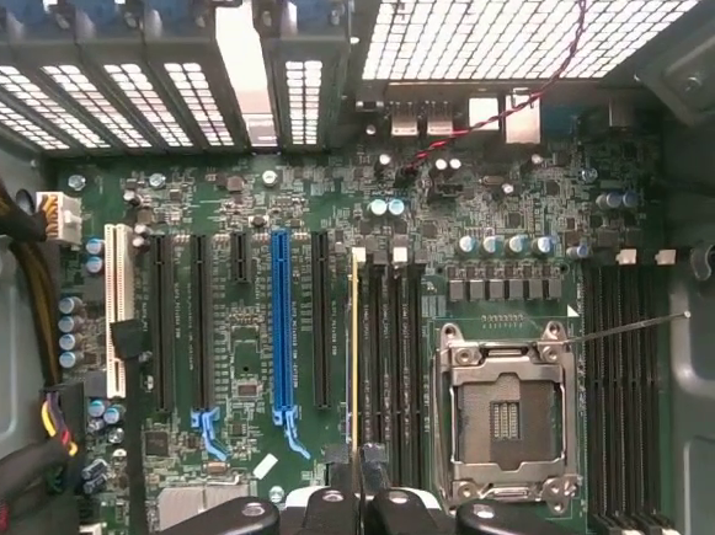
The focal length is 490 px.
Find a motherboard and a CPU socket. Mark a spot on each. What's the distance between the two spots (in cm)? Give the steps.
Motherboard: at (284, 290), depth: about 24.2 cm
CPU socket: at (506, 411), depth: about 25.2 cm
Offset across the image: about 13.1 cm
Depth offset = 25.2 - 24.2 = 1.0 cm
Straight-line distance = sqrt(offset across the image^2 + depth offset^2) = sqrt(13.1^2 + 1.0^2) = 13.1 cm
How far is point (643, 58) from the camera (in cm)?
20.2
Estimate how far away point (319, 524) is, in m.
0.097
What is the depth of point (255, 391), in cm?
25.0
